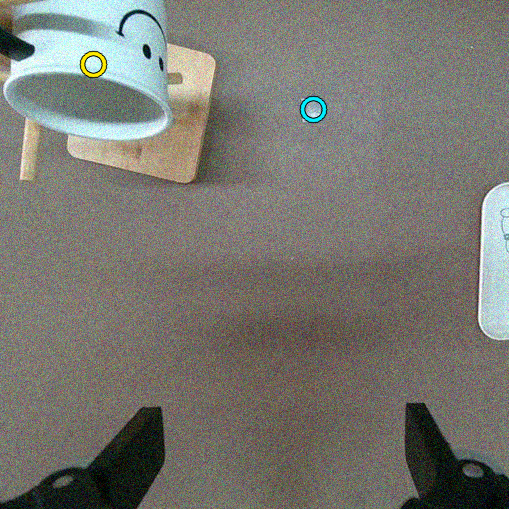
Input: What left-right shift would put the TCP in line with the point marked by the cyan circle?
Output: 10 mm to the right
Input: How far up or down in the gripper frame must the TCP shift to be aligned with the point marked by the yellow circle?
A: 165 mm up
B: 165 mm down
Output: A
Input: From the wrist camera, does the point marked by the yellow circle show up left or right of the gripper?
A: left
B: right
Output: A
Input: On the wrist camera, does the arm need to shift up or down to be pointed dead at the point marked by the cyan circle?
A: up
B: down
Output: A
